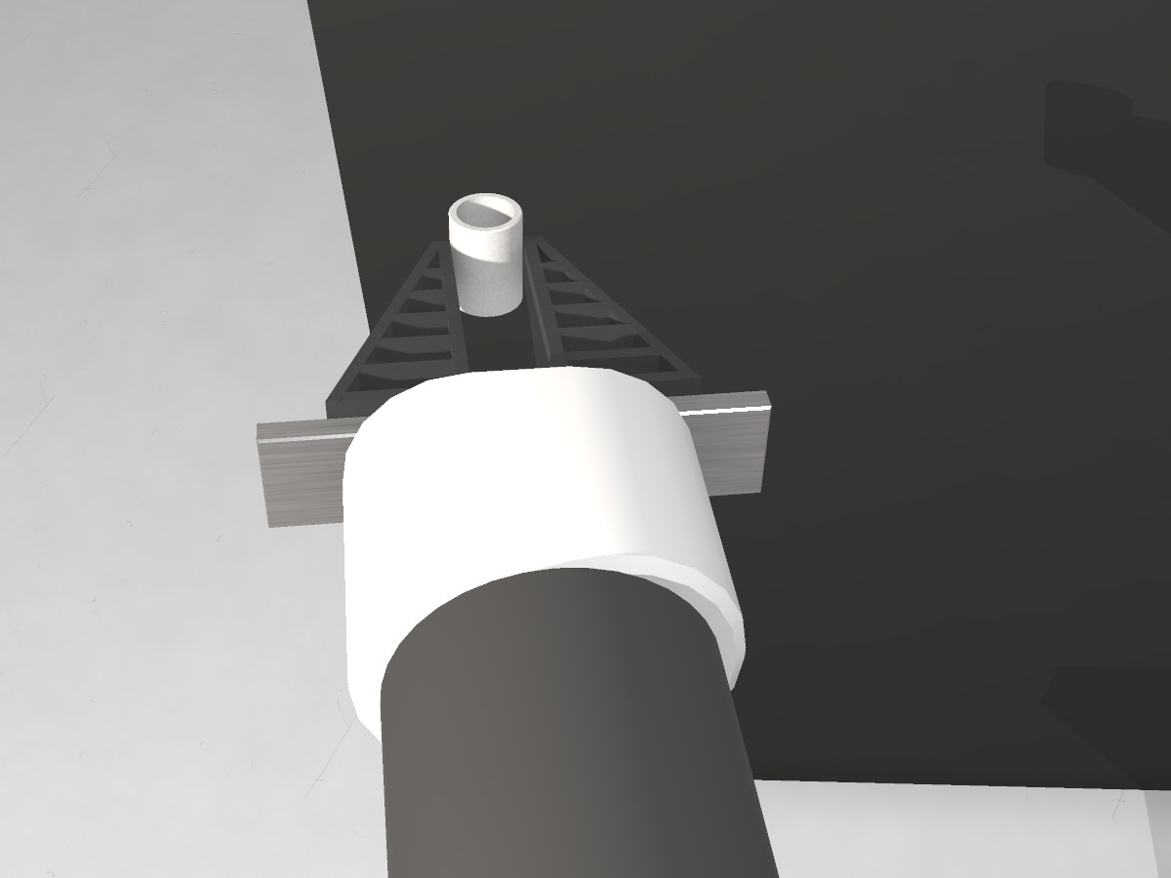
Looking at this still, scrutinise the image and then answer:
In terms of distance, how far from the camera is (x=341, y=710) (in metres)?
1.198

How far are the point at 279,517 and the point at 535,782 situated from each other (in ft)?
0.378

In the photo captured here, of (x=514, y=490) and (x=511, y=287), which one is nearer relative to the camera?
(x=514, y=490)

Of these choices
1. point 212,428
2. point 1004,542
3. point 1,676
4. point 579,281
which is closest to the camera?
point 579,281

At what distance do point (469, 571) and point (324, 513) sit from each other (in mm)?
69

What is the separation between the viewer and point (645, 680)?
0.248 meters

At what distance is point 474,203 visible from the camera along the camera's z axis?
385 millimetres

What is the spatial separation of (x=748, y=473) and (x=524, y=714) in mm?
110

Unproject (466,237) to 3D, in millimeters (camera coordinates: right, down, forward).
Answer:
(-27, -47, 375)

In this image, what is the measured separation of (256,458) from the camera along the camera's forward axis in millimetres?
1326

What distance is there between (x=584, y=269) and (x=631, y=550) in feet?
1.467

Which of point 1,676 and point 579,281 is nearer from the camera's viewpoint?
point 579,281

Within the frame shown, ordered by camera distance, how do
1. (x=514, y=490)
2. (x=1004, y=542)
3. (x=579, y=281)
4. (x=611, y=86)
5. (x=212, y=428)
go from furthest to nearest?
(x=212, y=428) → (x=1004, y=542) → (x=611, y=86) → (x=579, y=281) → (x=514, y=490)

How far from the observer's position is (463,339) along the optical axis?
34.0 cm

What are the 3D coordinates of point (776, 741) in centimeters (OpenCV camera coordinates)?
(13.0, 20.7, 110.9)

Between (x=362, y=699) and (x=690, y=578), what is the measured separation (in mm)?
61

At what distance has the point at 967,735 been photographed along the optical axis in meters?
1.090

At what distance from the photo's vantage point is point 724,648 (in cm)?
28.6

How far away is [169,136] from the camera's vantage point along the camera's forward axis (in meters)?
1.537

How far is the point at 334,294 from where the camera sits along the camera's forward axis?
4.675 ft

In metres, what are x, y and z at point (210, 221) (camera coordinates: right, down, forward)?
(-0.341, -0.197, 1.475)

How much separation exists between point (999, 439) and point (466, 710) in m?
0.604
